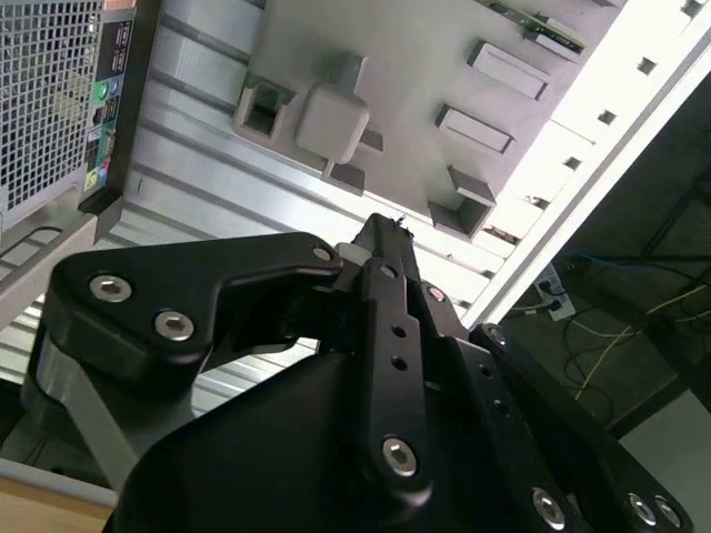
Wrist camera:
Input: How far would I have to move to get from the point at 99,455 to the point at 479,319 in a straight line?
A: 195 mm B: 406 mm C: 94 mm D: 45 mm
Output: B
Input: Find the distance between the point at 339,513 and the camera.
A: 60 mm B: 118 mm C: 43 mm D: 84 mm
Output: A
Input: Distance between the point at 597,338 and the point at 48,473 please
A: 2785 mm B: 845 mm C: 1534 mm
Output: C
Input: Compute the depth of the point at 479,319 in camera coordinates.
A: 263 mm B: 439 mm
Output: B
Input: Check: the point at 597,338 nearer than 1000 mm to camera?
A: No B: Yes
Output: A
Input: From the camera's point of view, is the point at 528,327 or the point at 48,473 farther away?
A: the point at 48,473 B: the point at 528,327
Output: B
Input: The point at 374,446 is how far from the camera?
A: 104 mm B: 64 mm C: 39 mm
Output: B
